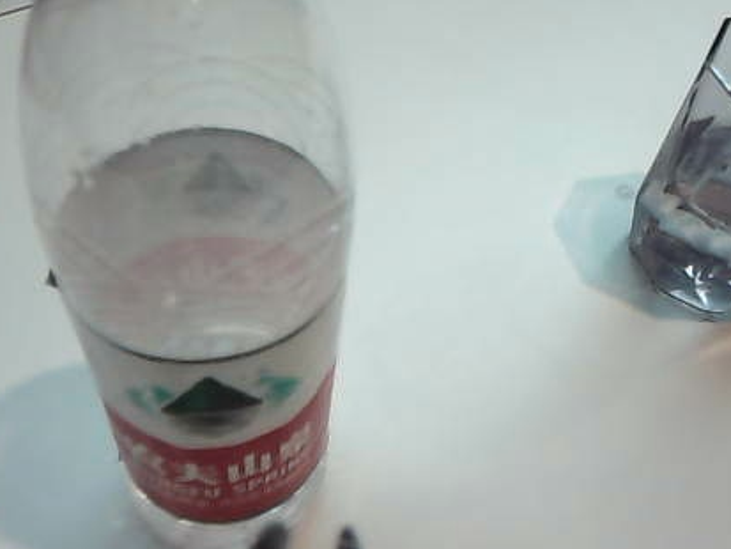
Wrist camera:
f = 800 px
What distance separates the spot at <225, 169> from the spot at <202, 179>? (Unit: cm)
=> 0.4 cm
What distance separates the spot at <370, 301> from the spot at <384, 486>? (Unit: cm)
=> 7.7 cm
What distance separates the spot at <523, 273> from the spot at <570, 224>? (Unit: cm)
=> 3.9 cm
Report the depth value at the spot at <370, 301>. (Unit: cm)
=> 32.5 cm
